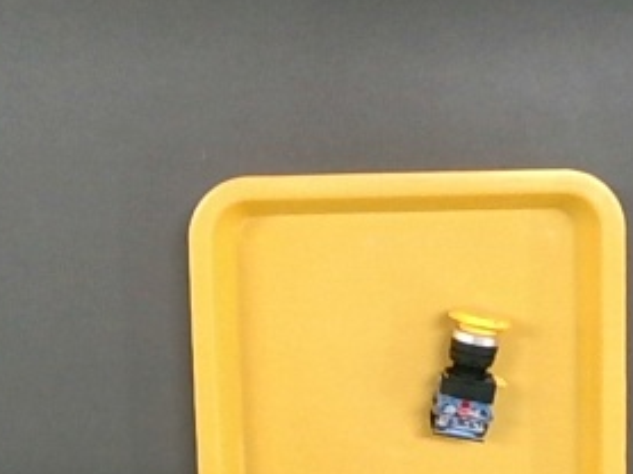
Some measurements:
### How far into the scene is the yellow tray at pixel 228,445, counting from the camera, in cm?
55.4 cm

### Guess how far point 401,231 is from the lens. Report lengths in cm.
56.2 cm

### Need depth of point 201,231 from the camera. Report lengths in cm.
53.8 cm

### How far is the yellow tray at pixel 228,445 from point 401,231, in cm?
17.5 cm

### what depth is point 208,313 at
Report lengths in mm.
543 mm

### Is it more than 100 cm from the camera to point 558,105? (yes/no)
No

